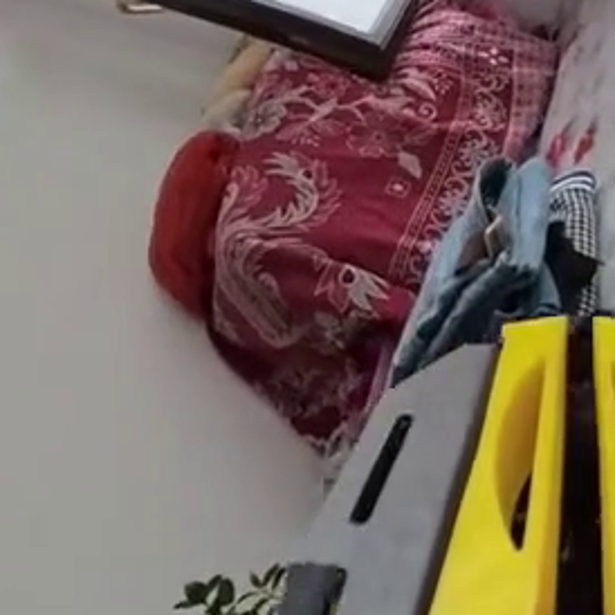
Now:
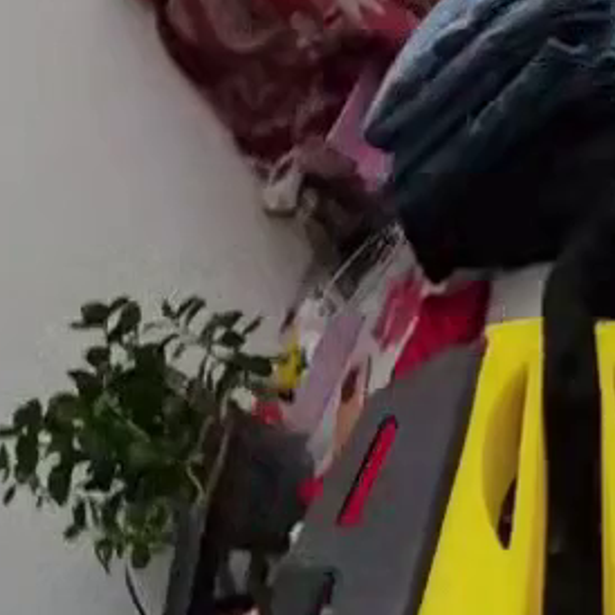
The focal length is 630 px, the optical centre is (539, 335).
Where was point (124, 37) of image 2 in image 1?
[180, 345]
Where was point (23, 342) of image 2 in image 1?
out of view
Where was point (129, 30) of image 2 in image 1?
[183, 339]
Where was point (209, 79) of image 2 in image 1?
[259, 374]
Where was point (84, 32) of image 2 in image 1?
[146, 346]
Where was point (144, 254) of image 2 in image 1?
[227, 534]
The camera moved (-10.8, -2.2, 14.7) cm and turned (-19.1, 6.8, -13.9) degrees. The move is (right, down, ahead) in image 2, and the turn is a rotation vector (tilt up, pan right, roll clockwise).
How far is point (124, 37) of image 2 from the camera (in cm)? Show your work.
In image 1: (180, 345)
Lens distortion: too large to triangulate
Estimated depth ≈ 120.9 cm
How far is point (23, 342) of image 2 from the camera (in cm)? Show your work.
In image 1: out of view, so can't triangulate
Estimated depth ≈ 106.7 cm
